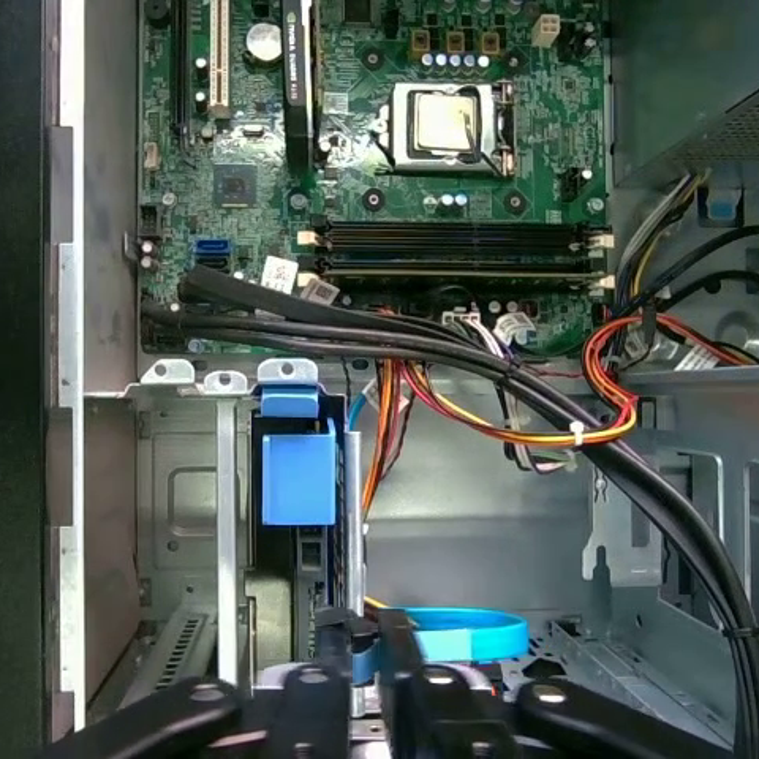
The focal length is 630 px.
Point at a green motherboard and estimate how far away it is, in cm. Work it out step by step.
Location: (223, 185)
Edges: (139, 154), (604, 154)
Size in pixels = 604 - 139 = 465 px
Actual size ~ 24.6 cm
Depth = focal length * actual size / size in pixels = 630 * 24.6 / 465 = 33.3 cm
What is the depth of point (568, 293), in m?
0.332
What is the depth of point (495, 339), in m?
0.295
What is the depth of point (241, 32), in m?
0.323
